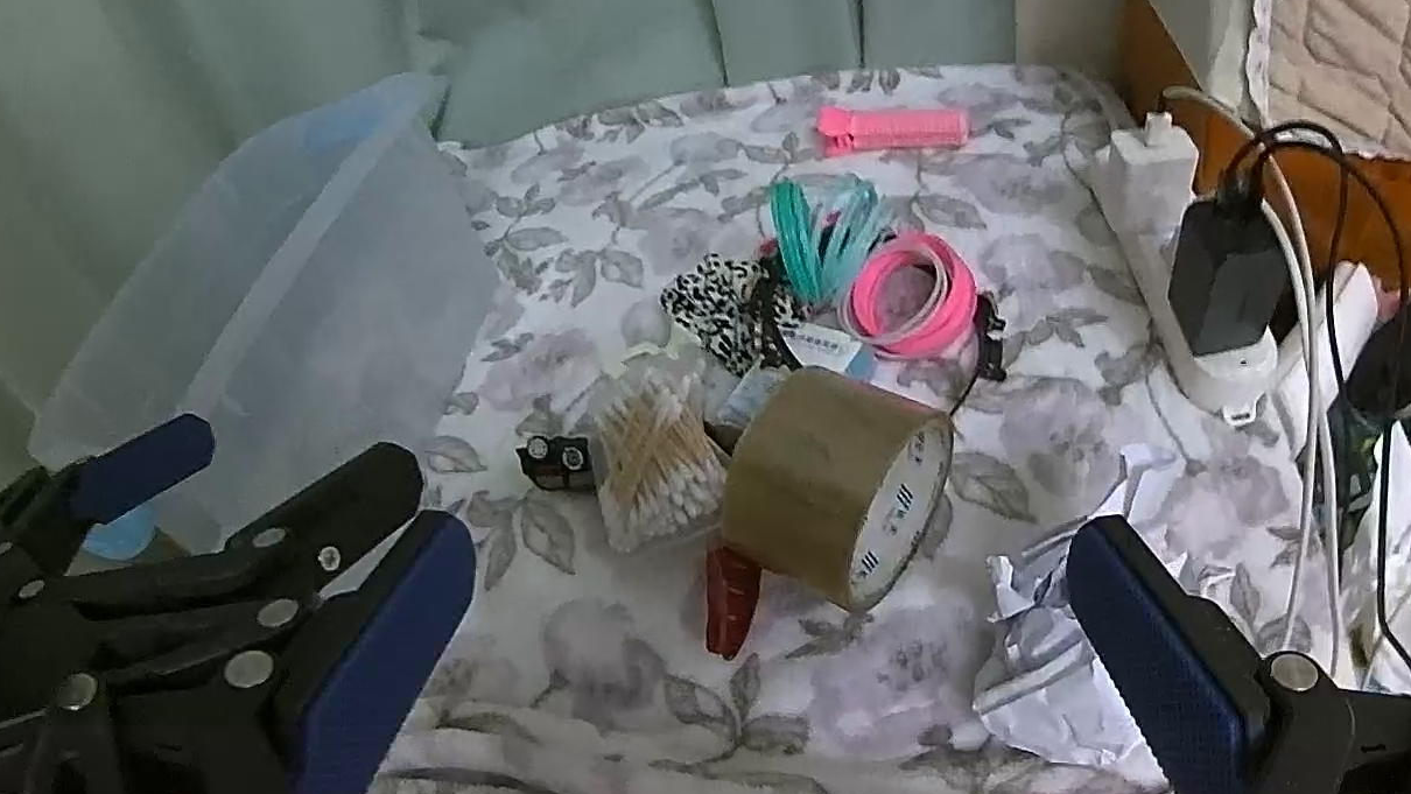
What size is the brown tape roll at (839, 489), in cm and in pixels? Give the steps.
Real size ≈ 7.8 cm
Edge pixels: (791, 578), (882, 389)
Size in the image = √((882 − 791)² + (578 − 389)²) = 210 px
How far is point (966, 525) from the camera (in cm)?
29.1
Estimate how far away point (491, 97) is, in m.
0.624
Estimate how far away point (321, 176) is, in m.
0.453
